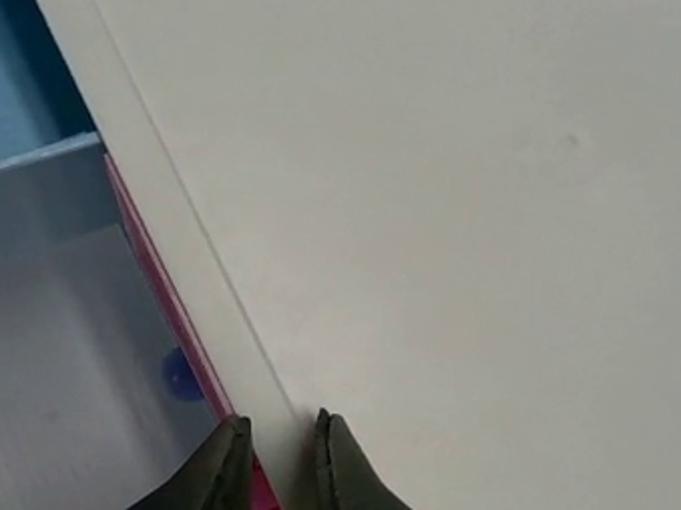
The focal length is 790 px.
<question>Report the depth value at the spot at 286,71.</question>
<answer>15.5 centimeters</answer>
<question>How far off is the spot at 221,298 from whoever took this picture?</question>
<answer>14.3 centimeters</answer>
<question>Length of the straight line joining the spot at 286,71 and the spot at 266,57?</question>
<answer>0.5 centimeters</answer>
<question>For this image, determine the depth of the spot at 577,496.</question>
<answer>14.8 centimeters</answer>
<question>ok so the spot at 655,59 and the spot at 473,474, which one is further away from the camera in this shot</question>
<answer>The spot at 655,59</answer>
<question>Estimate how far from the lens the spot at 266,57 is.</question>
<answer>15.5 centimeters</answer>
